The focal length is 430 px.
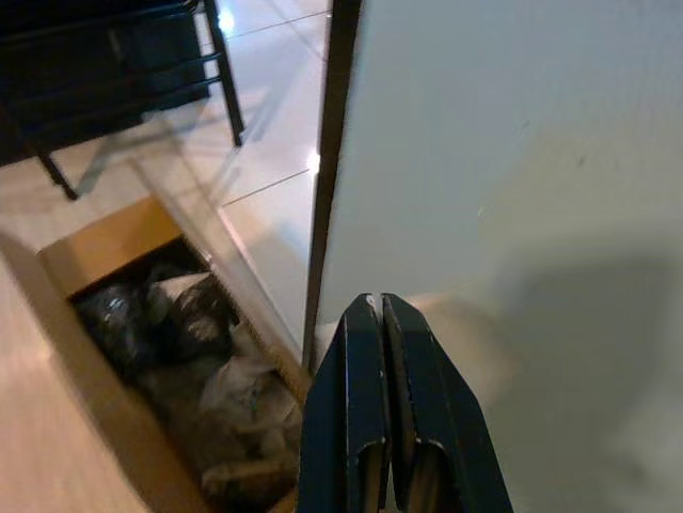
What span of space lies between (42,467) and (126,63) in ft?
2.510

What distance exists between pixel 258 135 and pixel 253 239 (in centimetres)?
30.9

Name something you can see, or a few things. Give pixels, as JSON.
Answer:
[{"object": "pale partition", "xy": [511, 160]}, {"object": "box", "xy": [101, 241]}]

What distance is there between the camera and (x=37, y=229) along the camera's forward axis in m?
0.886

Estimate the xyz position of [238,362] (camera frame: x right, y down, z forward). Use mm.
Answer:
(-148, 158, 618)

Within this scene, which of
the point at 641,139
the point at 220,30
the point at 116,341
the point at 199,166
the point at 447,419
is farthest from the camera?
the point at 199,166

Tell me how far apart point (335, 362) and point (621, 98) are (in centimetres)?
9.8

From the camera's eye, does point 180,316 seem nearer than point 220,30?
Yes

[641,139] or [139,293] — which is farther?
[139,293]

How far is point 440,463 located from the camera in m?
0.067

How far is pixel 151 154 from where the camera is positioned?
3.334 feet

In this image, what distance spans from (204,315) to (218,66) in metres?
0.543

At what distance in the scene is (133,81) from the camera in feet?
3.028

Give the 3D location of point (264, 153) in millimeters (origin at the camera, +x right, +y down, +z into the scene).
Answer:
(-190, -240, 1058)

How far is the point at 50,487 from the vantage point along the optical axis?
0.678m

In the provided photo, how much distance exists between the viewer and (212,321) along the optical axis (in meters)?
0.591

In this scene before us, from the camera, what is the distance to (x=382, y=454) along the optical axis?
0.070 meters

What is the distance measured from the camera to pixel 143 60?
0.915 metres
